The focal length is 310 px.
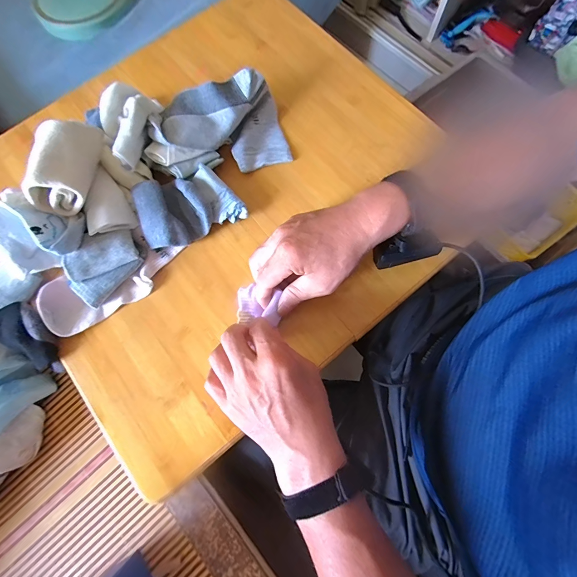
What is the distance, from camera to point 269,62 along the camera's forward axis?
0.492m

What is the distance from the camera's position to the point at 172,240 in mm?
385

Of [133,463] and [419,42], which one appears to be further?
[419,42]

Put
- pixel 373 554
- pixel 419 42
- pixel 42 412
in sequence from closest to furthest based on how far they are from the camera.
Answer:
pixel 373 554 → pixel 42 412 → pixel 419 42

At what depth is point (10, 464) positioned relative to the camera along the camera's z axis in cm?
36.1

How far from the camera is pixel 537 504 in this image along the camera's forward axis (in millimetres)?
217

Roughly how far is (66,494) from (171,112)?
0.502 meters

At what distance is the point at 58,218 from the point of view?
366mm

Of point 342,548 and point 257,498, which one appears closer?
point 342,548

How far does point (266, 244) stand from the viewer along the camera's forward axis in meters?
0.336

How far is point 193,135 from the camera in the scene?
398 millimetres

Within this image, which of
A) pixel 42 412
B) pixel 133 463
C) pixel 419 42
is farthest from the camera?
pixel 419 42

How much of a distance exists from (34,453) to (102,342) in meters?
0.161

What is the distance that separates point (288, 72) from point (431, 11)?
2.987 feet

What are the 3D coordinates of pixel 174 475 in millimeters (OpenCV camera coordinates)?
(-126, 207, 345)

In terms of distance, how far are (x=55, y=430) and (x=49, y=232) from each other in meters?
0.260

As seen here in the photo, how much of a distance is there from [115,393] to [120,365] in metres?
0.032

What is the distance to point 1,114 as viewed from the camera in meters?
0.669

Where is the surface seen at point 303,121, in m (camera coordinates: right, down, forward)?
(0.022, -0.247, 0.463)

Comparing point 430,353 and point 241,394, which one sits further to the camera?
point 430,353

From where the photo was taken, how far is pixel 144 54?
1.642 feet

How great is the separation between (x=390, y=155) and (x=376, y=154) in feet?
0.064

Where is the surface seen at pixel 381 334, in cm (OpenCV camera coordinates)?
(15.5, 7.6, 52.4)
